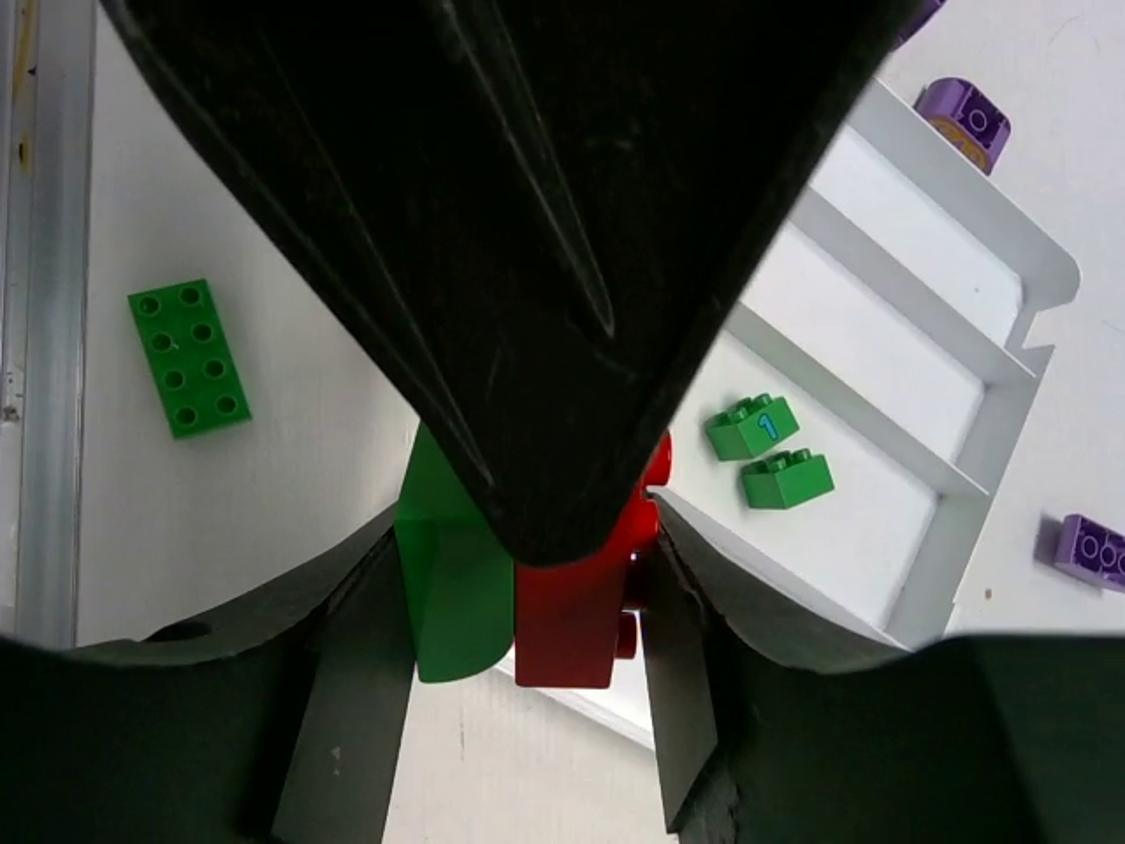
Compute the depth of the red lego at pixel (572, 625) in camera coordinates. Report lengths in cm.
12.1 centimetres.
Work out how long the green brick at pixel (194, 370) is. Report lengths in cm.
6.3 centimetres.
